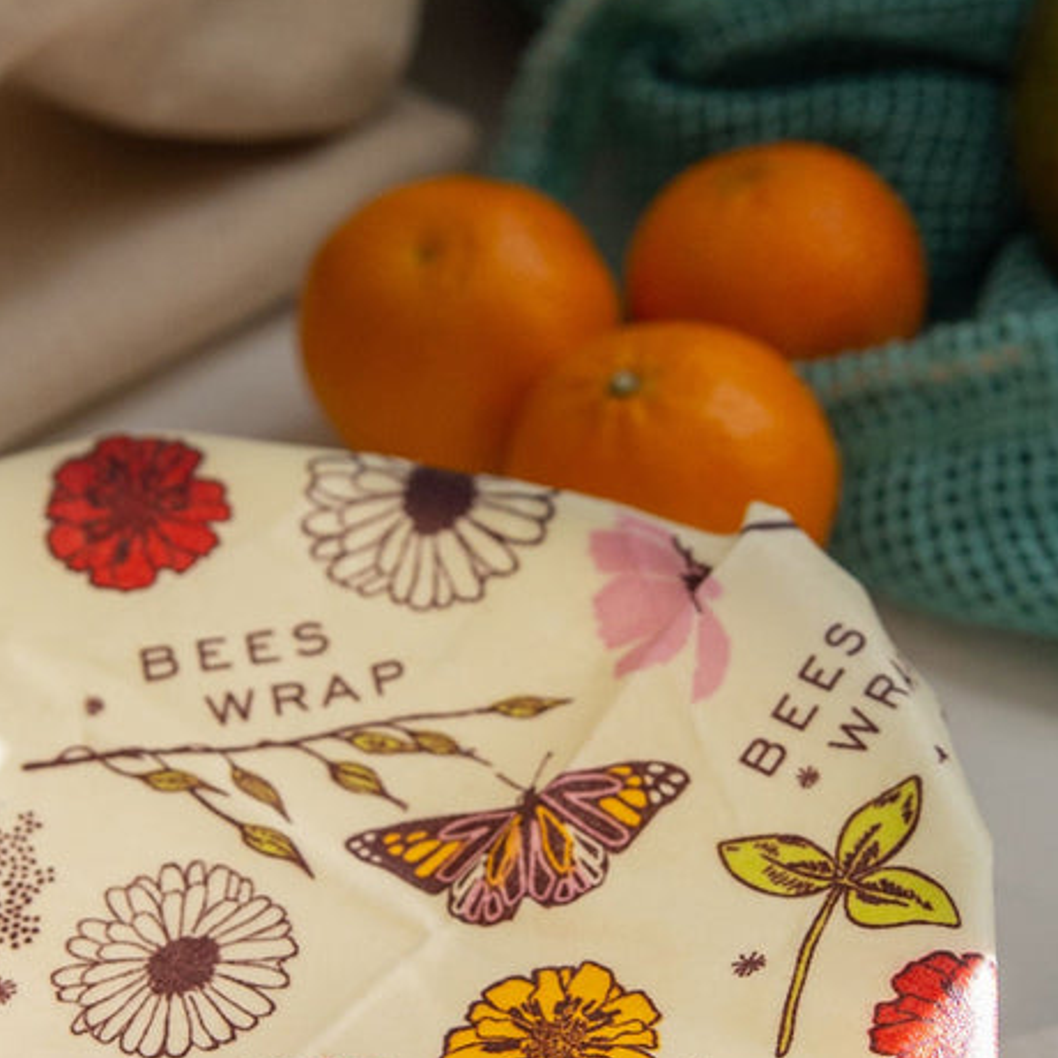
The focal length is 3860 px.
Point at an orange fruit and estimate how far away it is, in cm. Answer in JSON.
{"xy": [681, 428], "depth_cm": 62.4}
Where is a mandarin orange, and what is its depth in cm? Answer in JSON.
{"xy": [445, 316], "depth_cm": 65.7}
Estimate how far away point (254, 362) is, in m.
0.740
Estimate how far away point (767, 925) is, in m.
0.533
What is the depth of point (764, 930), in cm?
53.3
